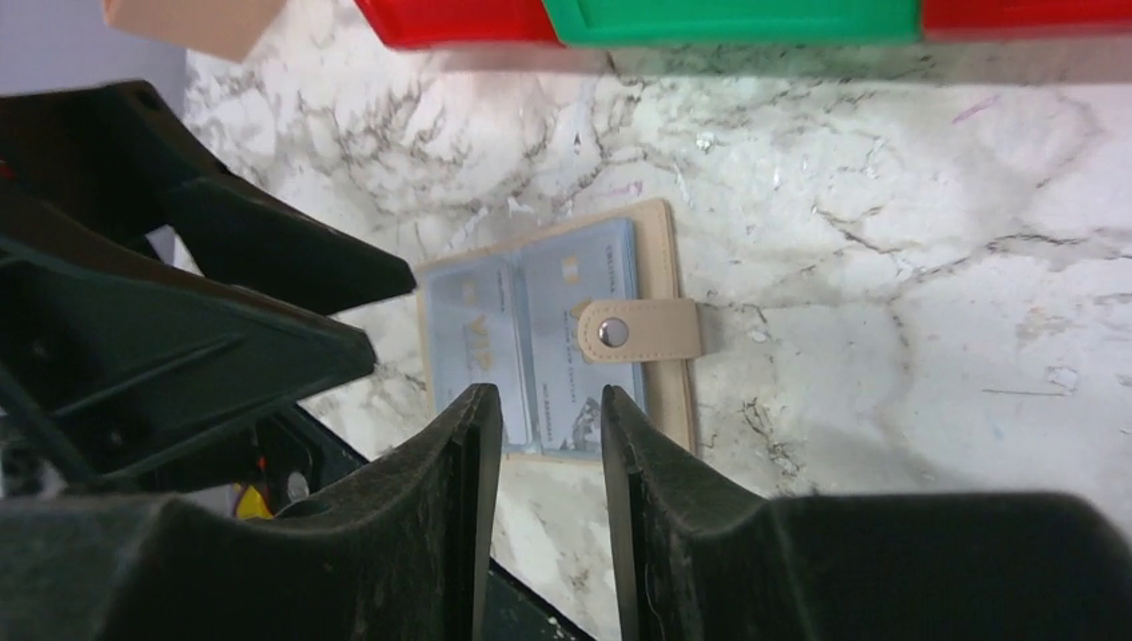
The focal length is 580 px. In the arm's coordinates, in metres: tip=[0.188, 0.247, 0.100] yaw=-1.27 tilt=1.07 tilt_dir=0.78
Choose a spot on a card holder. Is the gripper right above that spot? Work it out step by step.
Card holder: at (642, 330)
Where the gripper would land: (708, 377)
Gap right in the picture ≈ -0.007 m
Gap up in the picture ≈ 0.017 m
Picture right, in the arm's axes = (cos(yaw), sin(yaw)) = (cos(-1.27), sin(-1.27)) = (0.296, -0.955)
Picture up, in the arm's axes = (-sin(yaw), cos(yaw)) = (0.955, 0.296)
Move = gap right × picture right + gap up × picture up = -0.007 × (0.296, -0.955) + 0.017 × (0.955, 0.296) = (0.014, 0.012) m
Target = tip + move = (0.188, 0.247) + (0.014, 0.012) = (0.202, 0.259) m
Distance to move = √(0.014² + 0.012²) = 0.018 m
Lined up (within 0.02 m)? 0.018 < 0.02, so yes
